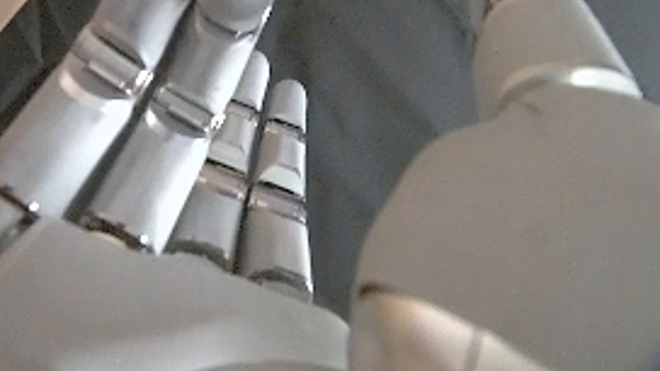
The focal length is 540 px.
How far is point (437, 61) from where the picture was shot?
55.1cm

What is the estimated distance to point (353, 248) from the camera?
0.58 metres

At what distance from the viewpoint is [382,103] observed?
0.55 meters

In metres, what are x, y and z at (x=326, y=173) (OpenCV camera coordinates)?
(-0.008, -0.013, 0.558)

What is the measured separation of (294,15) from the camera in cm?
51.3

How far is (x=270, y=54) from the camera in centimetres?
51.8

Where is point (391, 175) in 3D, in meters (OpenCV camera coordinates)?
(0.059, -0.012, 0.573)

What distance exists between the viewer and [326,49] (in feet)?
1.73

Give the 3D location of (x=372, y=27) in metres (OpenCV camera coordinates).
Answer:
(0.038, -0.144, 0.530)

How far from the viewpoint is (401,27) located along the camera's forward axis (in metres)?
0.54

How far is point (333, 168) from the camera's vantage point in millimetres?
559

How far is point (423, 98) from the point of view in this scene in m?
0.56
